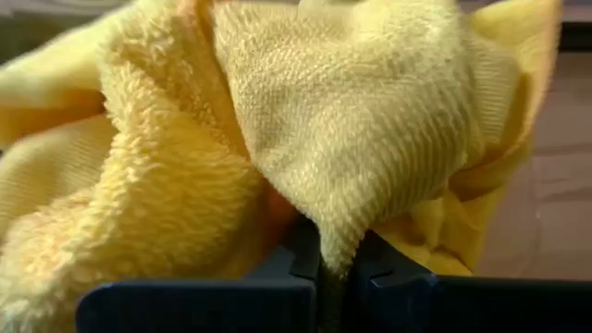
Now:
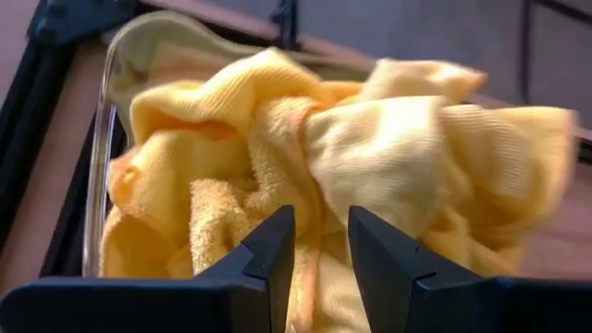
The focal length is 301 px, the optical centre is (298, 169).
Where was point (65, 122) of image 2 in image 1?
out of view
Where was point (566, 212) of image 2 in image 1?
[568, 122]
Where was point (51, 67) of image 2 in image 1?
out of view
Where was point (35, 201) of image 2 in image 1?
out of view
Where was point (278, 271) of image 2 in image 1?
on the gripper
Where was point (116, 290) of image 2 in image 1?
on the gripper
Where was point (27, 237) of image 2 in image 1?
out of view
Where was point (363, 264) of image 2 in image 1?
on the gripper
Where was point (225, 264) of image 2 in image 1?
on the gripper
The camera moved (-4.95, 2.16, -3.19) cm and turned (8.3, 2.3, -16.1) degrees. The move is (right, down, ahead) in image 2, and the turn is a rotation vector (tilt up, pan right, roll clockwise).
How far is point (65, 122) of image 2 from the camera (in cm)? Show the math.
In image 1: out of view, so can't triangulate
Estimated depth ≈ 21.1 cm
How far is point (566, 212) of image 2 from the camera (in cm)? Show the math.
In image 1: (568, 122)
Lens distortion: small
Corrected for the turn = (568, 122) rotated by (-8.3, -2.3, 16.1) degrees = (545, 239)
Shift in y = 239 - 212 = 27 px
Pixels from centre = 239 - 169 = 70 px
Depth = (focal length * move down - pixels from centre * move ahead) / shift = (301 * 2.16 - 70 * (-3.19)) / 27 = (650.16 - (-223.3)) / 27 = 873.46 / 27 = 32.4 cm
